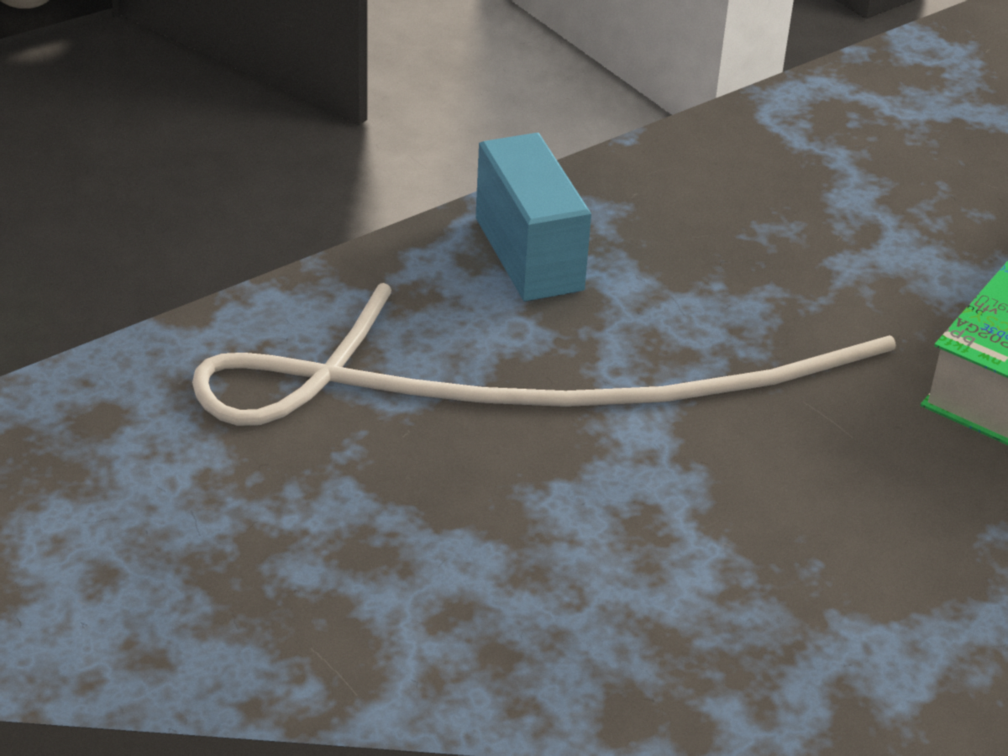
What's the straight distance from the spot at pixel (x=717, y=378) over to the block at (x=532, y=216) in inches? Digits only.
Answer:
3.1
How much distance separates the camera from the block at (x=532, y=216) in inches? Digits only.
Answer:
25.2
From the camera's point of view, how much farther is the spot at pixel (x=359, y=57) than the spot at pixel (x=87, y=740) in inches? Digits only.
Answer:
62.8
